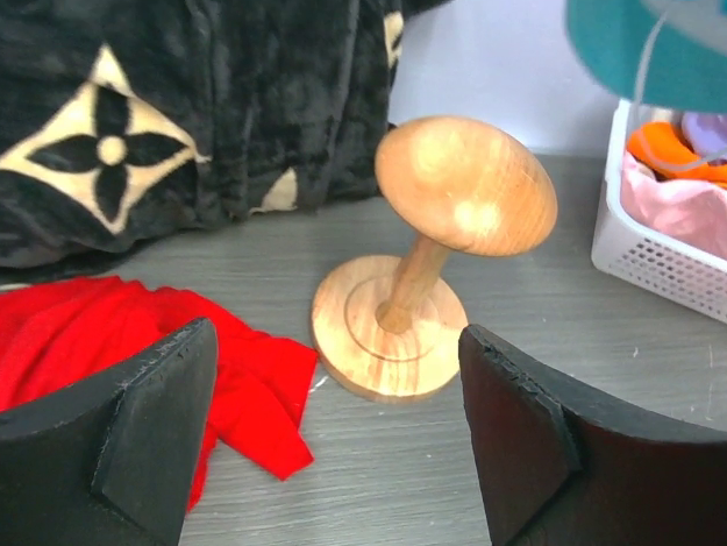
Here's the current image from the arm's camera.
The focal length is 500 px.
- What's the depth of the spot at pixel (152,201) in this frame?
- Roughly 41.6 cm from the viewpoint.
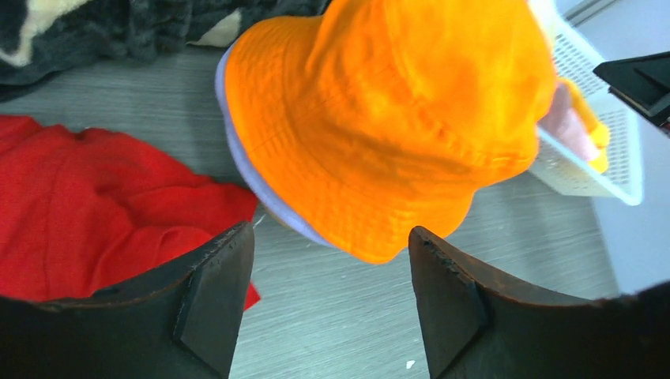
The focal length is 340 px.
- What's the depth of the spot at pixel (208,344) in this frame?
- Roughly 9.6 cm from the viewpoint.
